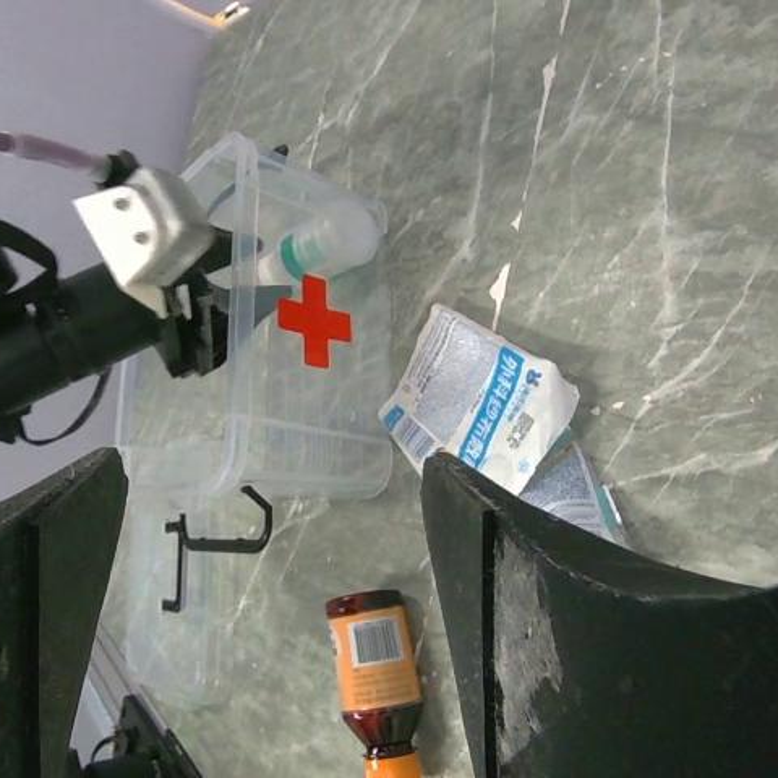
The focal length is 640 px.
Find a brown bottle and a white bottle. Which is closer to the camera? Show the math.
Brown bottle: pixel (380, 696), depth ≈ 32.9 cm
White bottle: pixel (341, 239), depth ≈ 41.5 cm
Comparison: 32.9 < 41.5
Closer: brown bottle
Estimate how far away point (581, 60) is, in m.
0.334
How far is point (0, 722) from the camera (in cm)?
8.9
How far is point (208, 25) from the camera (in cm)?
77.3
